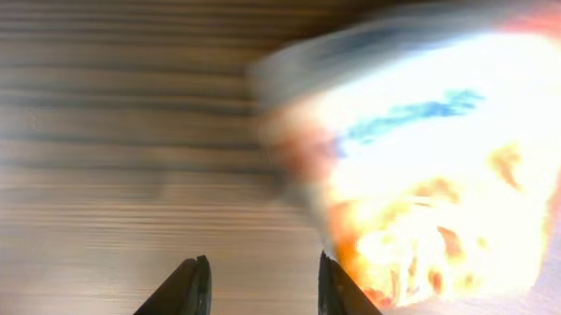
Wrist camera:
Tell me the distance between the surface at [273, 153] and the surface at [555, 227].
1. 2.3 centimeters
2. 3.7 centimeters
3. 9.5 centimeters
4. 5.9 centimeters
3.
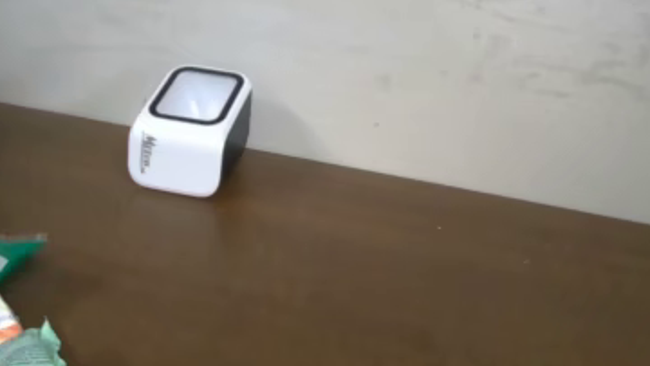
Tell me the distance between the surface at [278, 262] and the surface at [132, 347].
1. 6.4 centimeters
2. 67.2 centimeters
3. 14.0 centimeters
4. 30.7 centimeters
3.
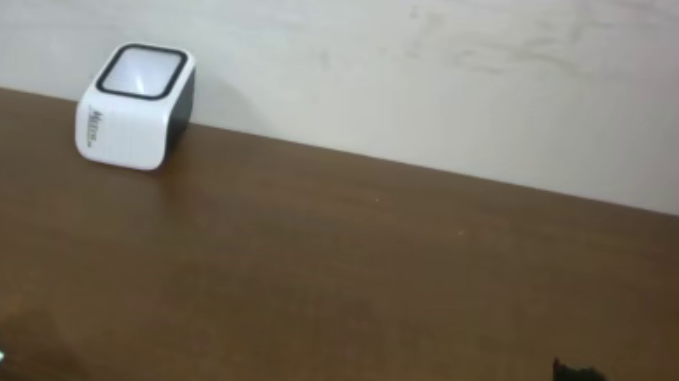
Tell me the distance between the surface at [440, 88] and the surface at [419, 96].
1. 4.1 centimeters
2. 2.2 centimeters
2.
